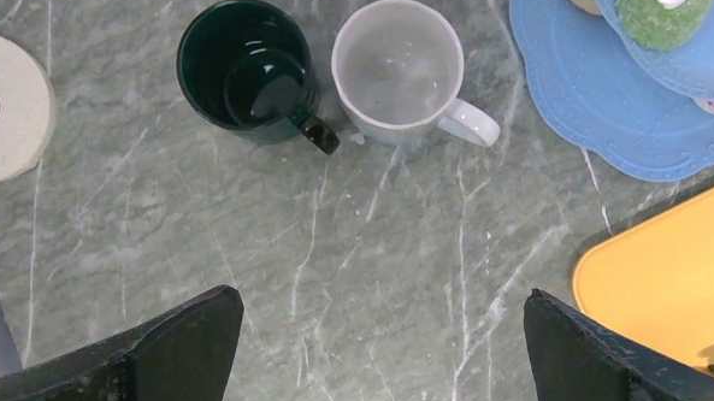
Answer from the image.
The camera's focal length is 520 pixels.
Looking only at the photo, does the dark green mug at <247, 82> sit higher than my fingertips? yes
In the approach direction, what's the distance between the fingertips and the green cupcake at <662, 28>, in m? 0.219 metres
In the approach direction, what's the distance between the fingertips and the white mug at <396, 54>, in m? 0.284 metres
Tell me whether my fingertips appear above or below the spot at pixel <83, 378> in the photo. above
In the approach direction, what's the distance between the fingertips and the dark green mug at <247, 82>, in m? 0.278 metres
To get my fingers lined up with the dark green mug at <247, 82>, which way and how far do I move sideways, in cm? left by 12.0 centimetres
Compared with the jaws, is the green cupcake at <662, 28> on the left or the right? right
